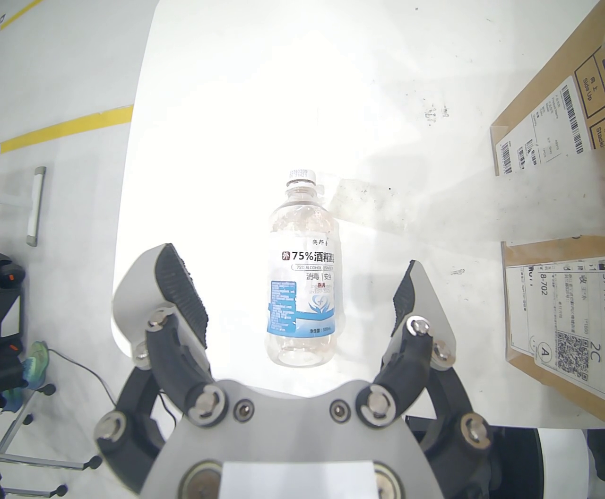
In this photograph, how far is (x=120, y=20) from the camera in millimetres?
1167

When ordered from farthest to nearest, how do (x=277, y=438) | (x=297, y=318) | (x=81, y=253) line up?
(x=81, y=253) > (x=297, y=318) > (x=277, y=438)

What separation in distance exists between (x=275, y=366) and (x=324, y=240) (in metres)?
0.161

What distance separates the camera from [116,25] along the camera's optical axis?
1172mm

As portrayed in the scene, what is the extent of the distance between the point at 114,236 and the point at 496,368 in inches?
54.95

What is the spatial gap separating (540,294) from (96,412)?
1.694 m

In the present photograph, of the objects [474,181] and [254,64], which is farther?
[254,64]

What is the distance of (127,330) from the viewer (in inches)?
3.29

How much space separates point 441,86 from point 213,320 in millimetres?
370

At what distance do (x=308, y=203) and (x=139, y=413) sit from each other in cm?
17.8

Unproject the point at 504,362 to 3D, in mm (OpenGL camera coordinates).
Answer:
(202, -106, -203)

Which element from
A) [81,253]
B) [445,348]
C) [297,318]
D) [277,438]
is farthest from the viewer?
[81,253]

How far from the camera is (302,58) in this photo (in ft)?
0.876

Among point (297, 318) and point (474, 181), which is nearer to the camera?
point (297, 318)

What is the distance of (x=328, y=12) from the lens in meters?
0.263

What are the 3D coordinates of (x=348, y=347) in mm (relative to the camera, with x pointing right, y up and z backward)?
(57, -102, -238)

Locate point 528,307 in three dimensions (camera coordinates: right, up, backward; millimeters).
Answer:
(191, -45, -171)

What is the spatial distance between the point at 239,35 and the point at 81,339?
1502 millimetres

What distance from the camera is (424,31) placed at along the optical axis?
9.26 inches

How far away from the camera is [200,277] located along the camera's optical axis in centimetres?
28.4

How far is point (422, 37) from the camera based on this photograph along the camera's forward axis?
23.5 centimetres

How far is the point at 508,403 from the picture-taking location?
7.83 inches

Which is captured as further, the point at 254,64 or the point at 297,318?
the point at 254,64
